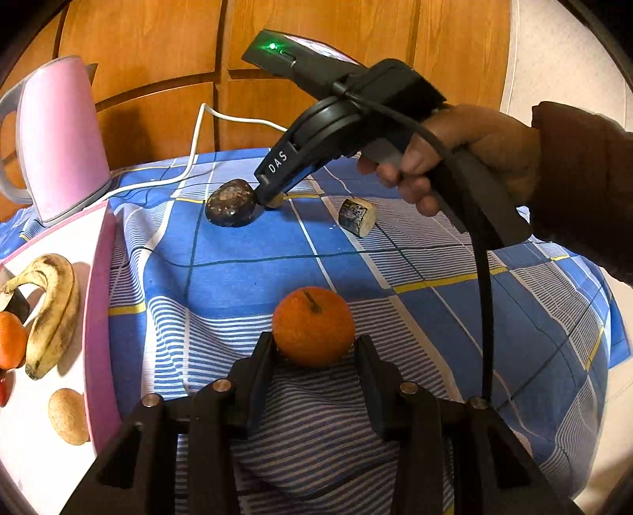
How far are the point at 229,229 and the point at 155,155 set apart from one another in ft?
1.10

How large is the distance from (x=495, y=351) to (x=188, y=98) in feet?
1.76

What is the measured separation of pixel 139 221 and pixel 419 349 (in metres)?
0.24

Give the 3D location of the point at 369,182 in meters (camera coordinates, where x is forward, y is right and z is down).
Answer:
(0.318, 0.077, -0.131)

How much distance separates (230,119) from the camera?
0.995ft

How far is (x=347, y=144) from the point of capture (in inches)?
4.44

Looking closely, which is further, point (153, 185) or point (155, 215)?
point (153, 185)

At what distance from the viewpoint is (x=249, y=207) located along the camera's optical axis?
0.20 m

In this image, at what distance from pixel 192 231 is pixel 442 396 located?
0.21m

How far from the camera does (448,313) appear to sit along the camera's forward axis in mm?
151

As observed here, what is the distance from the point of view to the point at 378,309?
150 millimetres

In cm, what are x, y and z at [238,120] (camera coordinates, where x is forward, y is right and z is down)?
(30.8, -11.8, -24.1)

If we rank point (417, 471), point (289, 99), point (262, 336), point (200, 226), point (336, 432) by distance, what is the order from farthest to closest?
point (289, 99), point (200, 226), point (262, 336), point (336, 432), point (417, 471)

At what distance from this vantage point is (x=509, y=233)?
4.18 inches

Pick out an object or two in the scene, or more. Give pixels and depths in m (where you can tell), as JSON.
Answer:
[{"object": "pink-rimmed tray", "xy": [101, 301]}, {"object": "orange", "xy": [314, 326], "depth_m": 0.099}, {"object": "banana", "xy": [51, 313]}, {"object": "tan fruit", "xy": [68, 417]}]

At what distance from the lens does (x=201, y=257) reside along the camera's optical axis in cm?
16.5

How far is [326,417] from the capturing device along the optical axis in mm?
89

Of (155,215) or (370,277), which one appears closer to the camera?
(370,277)
